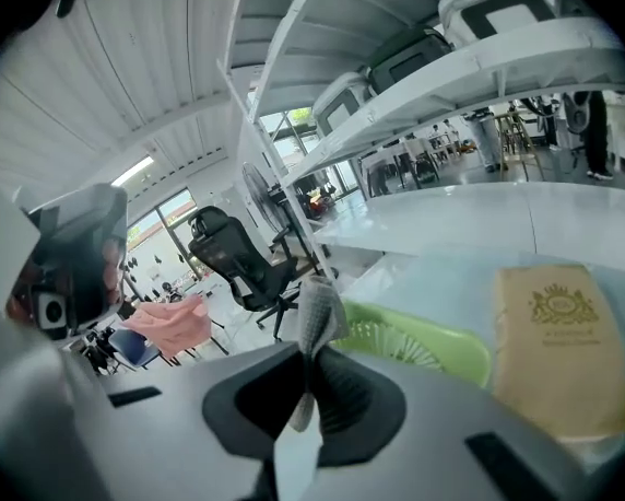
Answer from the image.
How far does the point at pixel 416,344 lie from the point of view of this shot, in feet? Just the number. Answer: 0.3
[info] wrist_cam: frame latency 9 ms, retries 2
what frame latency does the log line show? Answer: the frame latency is 9 ms.
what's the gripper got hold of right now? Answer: it's pinching a small grey-white piece of cloth.
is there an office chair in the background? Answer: yes, a black one
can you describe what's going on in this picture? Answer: a gripper is working over a pale surface with a lime-green basket and a tan item with a crest printed on it. behind it there's a bright white room with a black office chair, a standing fan and some pink fabric draped over something. a white shelf with bins on it runs along the upper right.
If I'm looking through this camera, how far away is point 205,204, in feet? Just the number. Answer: 10.0
